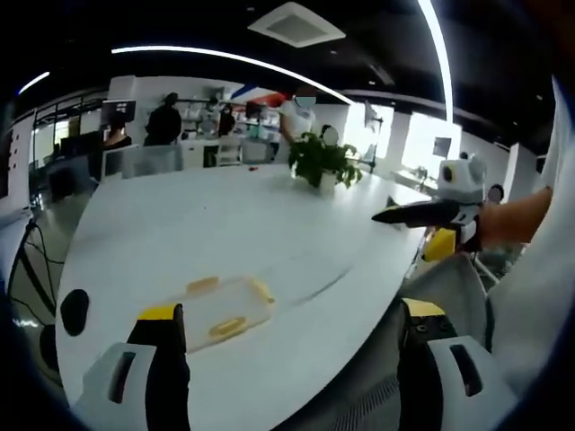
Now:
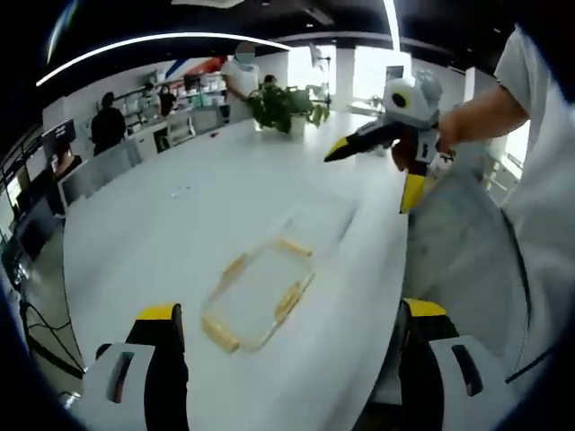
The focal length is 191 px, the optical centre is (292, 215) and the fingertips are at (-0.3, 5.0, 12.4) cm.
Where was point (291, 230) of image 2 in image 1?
[270, 275]
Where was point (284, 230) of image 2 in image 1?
[264, 273]
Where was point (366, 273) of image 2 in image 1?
[316, 335]
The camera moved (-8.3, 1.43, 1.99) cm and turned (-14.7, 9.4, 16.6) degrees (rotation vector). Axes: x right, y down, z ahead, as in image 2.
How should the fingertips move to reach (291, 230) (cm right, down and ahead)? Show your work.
Match in image 1: (270, 275)
Lens distortion: small
With the camera's turn undone = (270, 275) rotated by (14.7, -9.4, -16.6) degrees = (250, 234)
Shift in x = 250 − 291 = -41 px
Pixels from centre = 250 − 292 = -42 px
Depth = (focal length × move right − pixels from centre × move ahead) / shift = (191 × (-8.3) − (-42) × 1.99) / (-41) = (-1585.3 − (-83.58)) / (-41) = -1501.72 / (-41) = 36.6 cm
Right of the camera = (x − centre x) × depth / focal length = (291 − 292) × 36.6 / 191 = -0.2 cm
Down from the camera = (y − centre y) × depth / focal length = (230 − 215) × 36.6 / 191 = 2.9 cm
Offset = (right, down, depth) − fingertips = (-0.2, 2.9, 36.6) − (-0.3, 5.0, 12.4) = (0.1, -2.1, 24.2) cm
If I closed now, would that point be between the fingertips? no
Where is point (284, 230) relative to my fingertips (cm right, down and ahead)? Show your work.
Match in image 1: (264, 273)
Lens distortion: small
With the camera's turn undone = (264, 273) rotated by (14.7, -9.4, -16.6) degrees = (244, 234)
Shift in x = 244 − 284 = -40 px
Pixels from centre = 244 − 292 = -48 px
Depth = (focal length × move right − pixels from centre × move ahead) / shift = (191 × (-8.3) − (-48) × 1.99) / (-40) = (-1585.3 − (-95.52)) / (-40) = -1489.78 / (-40) = 37.2 cm
Right of the camera = (x − centre x) × depth / focal length = (284 − 292) × 37.2 / 191 = -1.6 cm
Down from the camera = (y − centre y) × depth / focal length = (230 − 215) × 37.2 / 191 = 2.9 cm
Offset = (right, down, depth) − fingertips = (-1.6, 2.9, 37.2) − (-0.3, 5.0, 12.4) = (-1.3, -2.1, 24.8) cm
If I closed now, would that point be between the fingertips? no
